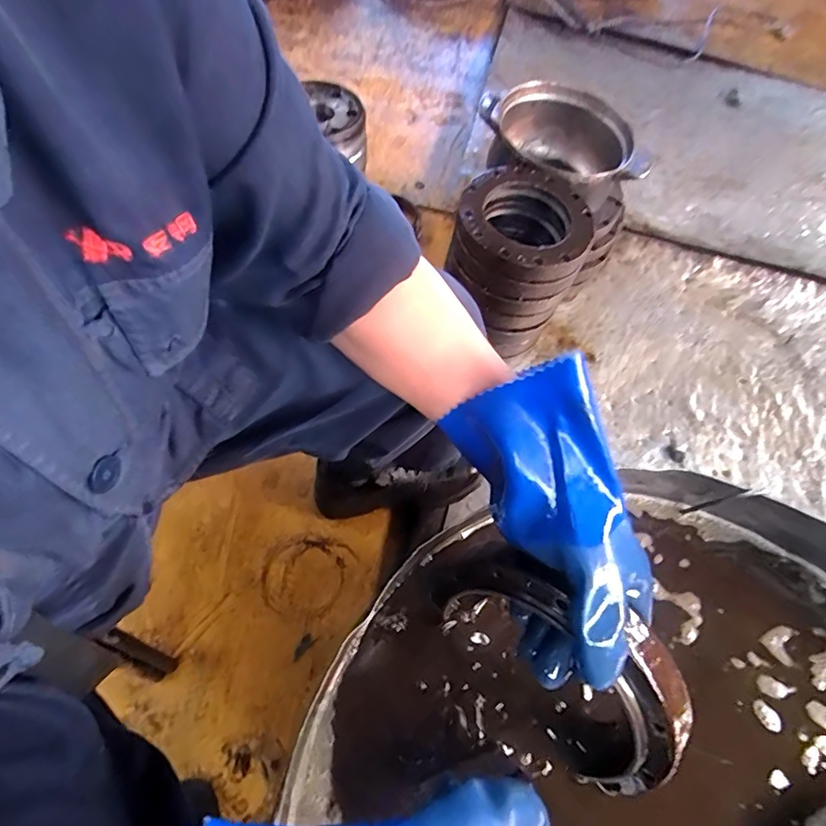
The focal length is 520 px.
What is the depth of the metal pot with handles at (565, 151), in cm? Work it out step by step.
Edges: (479, 102), (647, 174)
Actual size ≈ 32.2 cm
Size in pixels = √((647 − 479)² + (174 − 102)²) = 183 px
Distance = focal length × actual size / size in pixels = 520 × 32.2 / 183 = 91.5 cm
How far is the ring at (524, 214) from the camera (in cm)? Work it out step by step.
Edges: (456, 220), (593, 220)
Actual size ≈ 20.4 cm
Size in pixels = 593 − 456 = 137 px
Distance = focal length × actual size / size in pixels = 520 × 20.4 / 137 = 77.4 cm
